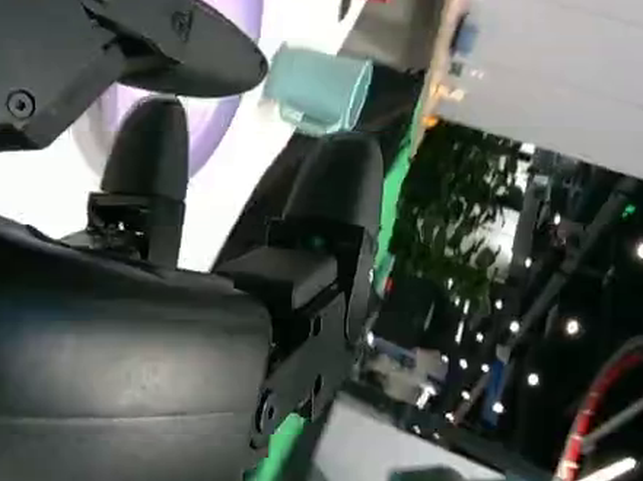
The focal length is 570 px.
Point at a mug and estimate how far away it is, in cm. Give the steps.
Location: (320, 89)
Edges: (308, 133), (323, 54)
Span in pixels = √((323 - 308)² + (133 - 54)²) = 80 px
Actual span ≈ 8.6 cm
Distance from the camera = focal length × actual span / span in pixels = 570 × 8.6 / 80 = 61.3 cm
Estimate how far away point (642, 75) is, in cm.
207.2
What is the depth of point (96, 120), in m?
0.340
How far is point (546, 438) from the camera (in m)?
5.146
